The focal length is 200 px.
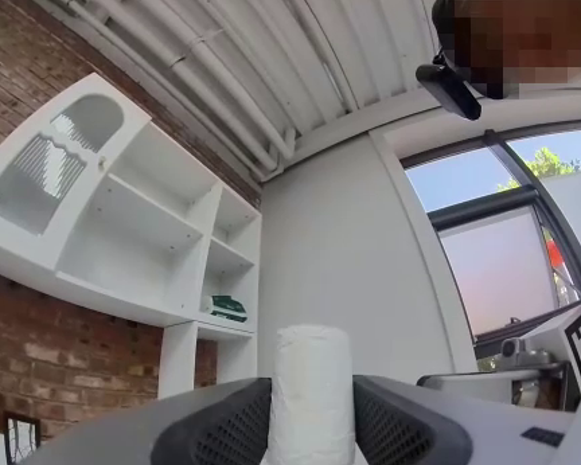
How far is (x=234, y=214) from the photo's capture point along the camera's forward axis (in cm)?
115.2

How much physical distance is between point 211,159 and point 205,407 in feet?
5.58

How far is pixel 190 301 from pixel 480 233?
1.69m

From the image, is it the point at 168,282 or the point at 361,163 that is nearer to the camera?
the point at 168,282

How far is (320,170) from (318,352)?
1732mm

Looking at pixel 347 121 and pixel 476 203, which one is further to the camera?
pixel 347 121

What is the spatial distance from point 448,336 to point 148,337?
4.097 ft

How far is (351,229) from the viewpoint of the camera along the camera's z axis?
1.20 m

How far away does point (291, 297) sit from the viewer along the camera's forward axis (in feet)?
3.83

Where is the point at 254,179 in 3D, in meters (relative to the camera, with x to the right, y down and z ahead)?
(-0.339, -0.509, 1.957)

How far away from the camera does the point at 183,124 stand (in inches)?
54.21

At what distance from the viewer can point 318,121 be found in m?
1.82

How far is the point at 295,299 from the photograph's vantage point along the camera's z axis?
114.9 centimetres

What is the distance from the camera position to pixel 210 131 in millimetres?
1446

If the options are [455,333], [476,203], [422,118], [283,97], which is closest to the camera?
[455,333]

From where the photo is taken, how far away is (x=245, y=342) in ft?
2.51

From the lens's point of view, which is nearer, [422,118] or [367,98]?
[422,118]

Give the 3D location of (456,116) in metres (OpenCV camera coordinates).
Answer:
(1.298, -1.026, 1.293)

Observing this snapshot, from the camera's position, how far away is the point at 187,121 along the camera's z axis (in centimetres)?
140.5

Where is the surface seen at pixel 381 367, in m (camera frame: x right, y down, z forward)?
(0.395, 0.581, 0.702)

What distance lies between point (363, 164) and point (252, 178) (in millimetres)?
999

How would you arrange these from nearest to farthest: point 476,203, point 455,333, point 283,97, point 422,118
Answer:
point 455,333
point 476,203
point 422,118
point 283,97
